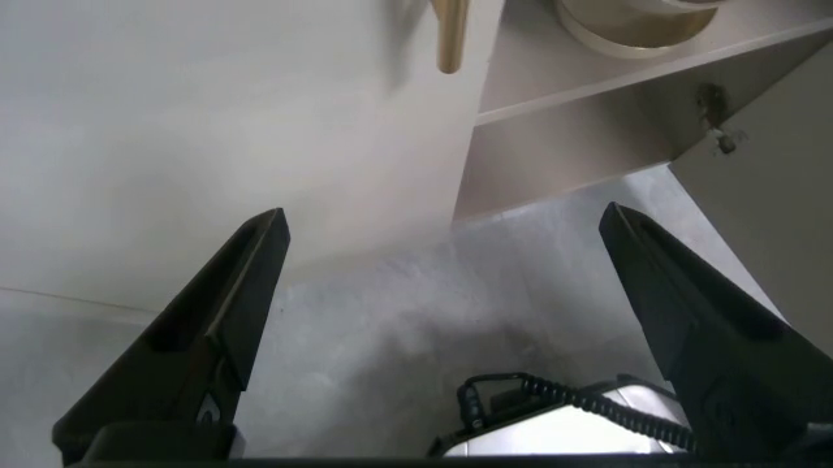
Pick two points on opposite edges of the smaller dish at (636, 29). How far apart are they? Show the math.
Physical size: about 12.0 cm
Opposite edges: (566, 29), (703, 29)
Apparent size = 703 - 566 = 137 px
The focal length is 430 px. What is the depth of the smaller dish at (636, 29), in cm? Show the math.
Distance = focal length * physical size / apparent size = 430 * 12.0 / 137 = 37.7 cm
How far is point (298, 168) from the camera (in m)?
0.31
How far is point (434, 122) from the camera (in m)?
0.31
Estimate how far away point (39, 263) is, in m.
0.32
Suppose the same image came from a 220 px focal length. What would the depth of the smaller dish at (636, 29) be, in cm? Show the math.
Distance = focal length * physical size / apparent size = 220 * 12.0 / 137 = 19.3 cm
